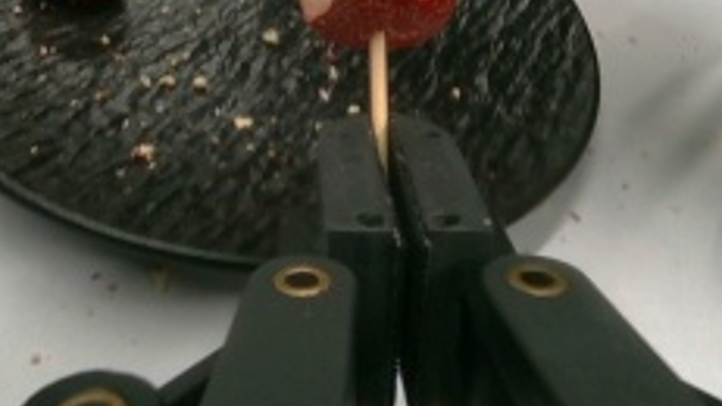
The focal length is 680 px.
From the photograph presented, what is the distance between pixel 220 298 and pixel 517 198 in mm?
74

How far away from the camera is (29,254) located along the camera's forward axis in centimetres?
15.0

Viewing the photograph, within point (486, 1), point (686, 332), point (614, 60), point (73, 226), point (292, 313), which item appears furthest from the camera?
point (614, 60)

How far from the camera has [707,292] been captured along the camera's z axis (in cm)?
19.2

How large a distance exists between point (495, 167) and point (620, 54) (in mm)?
112

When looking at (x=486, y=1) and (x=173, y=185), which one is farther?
(x=486, y=1)

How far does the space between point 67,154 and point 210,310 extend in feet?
0.16

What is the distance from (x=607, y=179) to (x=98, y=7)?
162 millimetres

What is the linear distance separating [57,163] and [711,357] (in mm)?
164

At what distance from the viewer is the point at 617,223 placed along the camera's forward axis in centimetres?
20.1

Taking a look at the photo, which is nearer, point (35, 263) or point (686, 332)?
point (35, 263)

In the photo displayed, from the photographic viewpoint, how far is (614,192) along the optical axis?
0.21m

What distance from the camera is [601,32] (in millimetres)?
263

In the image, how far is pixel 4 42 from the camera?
0.553ft

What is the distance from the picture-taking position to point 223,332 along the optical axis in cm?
15.1

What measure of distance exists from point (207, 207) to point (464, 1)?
13.1 centimetres

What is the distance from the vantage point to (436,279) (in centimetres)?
7.7

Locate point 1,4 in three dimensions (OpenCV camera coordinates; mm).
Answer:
(-101, -55, 177)

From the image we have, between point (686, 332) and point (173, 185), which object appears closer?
point (173, 185)

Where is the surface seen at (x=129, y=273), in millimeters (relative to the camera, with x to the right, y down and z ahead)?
(-53, 16, 154)

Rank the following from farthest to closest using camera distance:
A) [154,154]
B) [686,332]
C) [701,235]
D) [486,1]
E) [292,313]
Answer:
[486,1], [701,235], [686,332], [154,154], [292,313]

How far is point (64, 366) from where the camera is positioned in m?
0.14

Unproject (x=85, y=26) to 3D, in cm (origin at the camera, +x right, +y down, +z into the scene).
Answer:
(-7.9, -5.0, 18.5)
